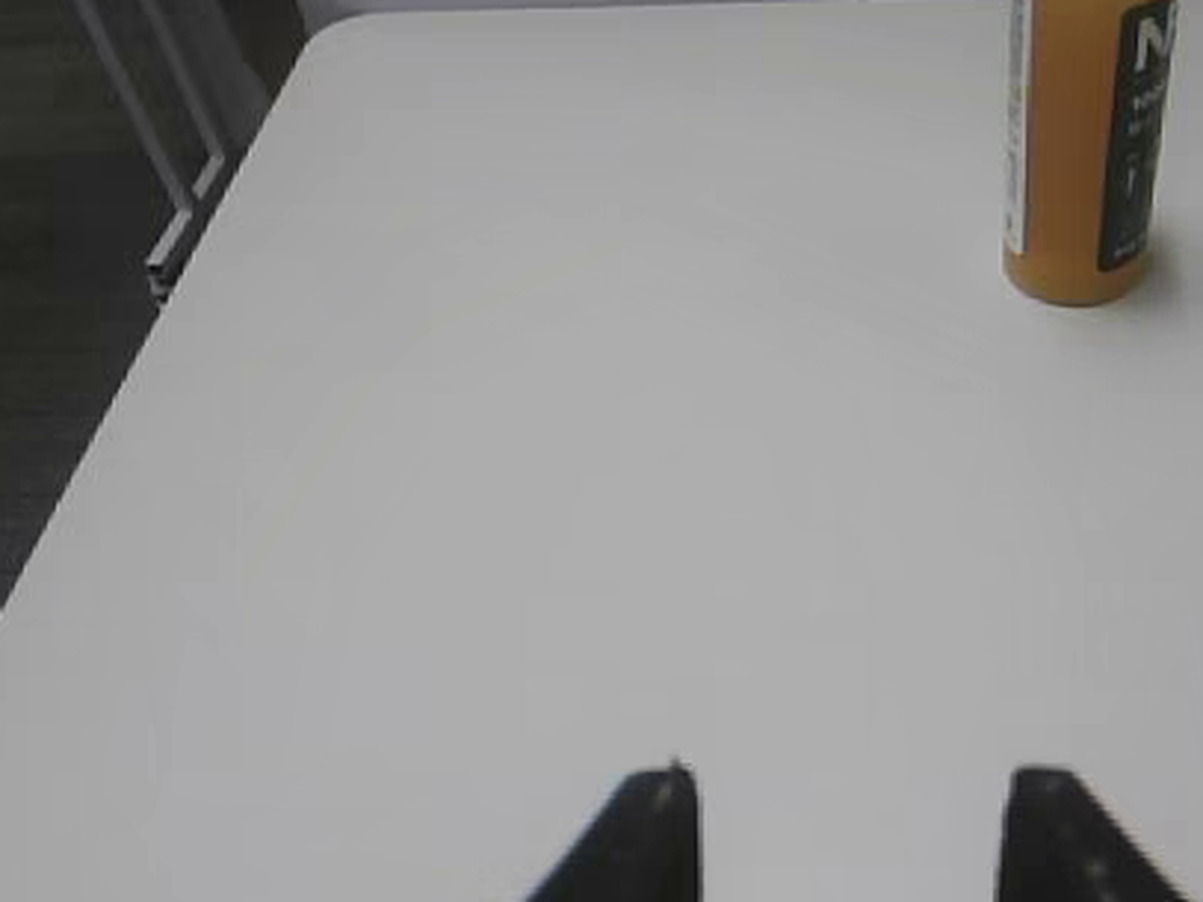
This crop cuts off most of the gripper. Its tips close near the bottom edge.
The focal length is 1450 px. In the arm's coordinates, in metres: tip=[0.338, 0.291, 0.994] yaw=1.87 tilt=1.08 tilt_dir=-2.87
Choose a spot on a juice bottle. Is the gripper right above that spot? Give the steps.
Juice bottle: pixel (1092, 78)
Going straight down, the gripper lands: below the image
Error right in the image ≈ 0.084 m
Error up in the image ≈ 0.330 m
Image right, in the arm's axes = (cos(yaw), sin(yaw)) = (cos(1.87), sin(1.87)) = (-0.295, 0.956)
Image up, in the arm's axes = (-sin(yaw), cos(yaw)) = (-0.956, -0.295)
Move = error right * image right + error up * image up = 0.084 * (-0.295, 0.956) + 0.330 * (-0.956, -0.295) = (-0.340, -0.017) m
Goal = tip + move = (0.338, 0.291) + (-0.340, -0.017) = (-0.002, 0.274) m
Distance to move = sqrt((-0.340)^2 + (-0.017)^2) = 0.340 m
Lined up (within 0.02 m)? 0.340 >= 0.02, so no
